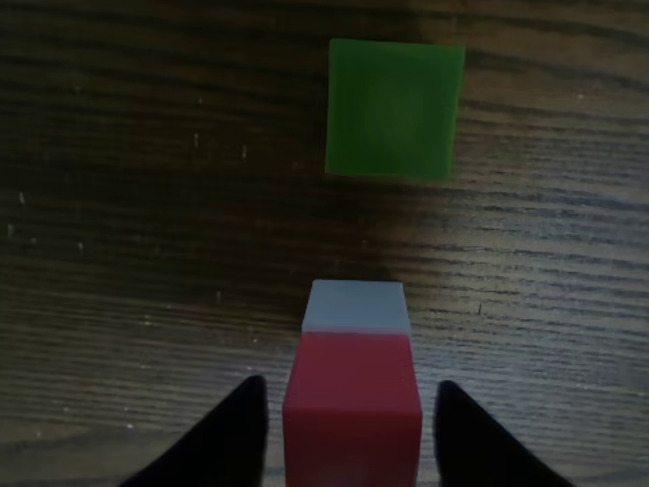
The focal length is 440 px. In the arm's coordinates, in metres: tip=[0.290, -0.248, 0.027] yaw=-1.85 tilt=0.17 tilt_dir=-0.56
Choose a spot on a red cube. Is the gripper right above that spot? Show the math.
Red cube: at (352, 420)
Where the gripper would land: (345, 406)
Error right in the image: about 0.001 m
Error up in the image: about 0.010 m, after correcting for the viewing angle (in raw pixels, the point is below the landing spot)
Image right, in the arm's axes = (cos(yaw), sin(yaw)) = (cos(-1.85), sin(-1.85)) = (-0.276, -0.961)
Image up, in the arm's axes = (-sin(yaw), cos(yaw)) = (0.961, -0.276)
Move = error right * image right + error up * image up = 0.001 * (-0.276, -0.961) + 0.010 * (0.961, -0.276) = (0.009, -0.004) m
Goal = tip + move = (0.290, -0.248) + (0.009, -0.004) = (0.299, -0.252) m
Distance to move = sqrt(0.009^2 + (-0.004)^2) = 0.010 m
Lined up (within 0.02 m)? 0.010 < 0.02, so yes
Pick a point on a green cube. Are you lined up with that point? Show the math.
Green cube: at (395, 108)
Where the gripper would land: (345, 406)
Error right in the image: about 0.010 m
Error up in the image: about 0.063 m
Image right, in the arm's axes = (cos(yaw), sin(yaw)) = (cos(-1.85), sin(-1.85)) = (-0.276, -0.961)
Image up, in the arm's axes = (-sin(yaw), cos(yaw)) = (0.961, -0.276)
Move = error right * image right + error up * image up = 0.010 * (-0.276, -0.961) + 0.063 * (0.961, -0.276) = (0.058, -0.027) m
Goal = tip + move = (0.290, -0.248) + (0.058, -0.027) = (0.348, -0.275) m
Distance to move = sqrt(0.058^2 + (-0.027)^2) = 0.064 m
Lined up (within 0.02 m)? 0.064 >= 0.02, so no
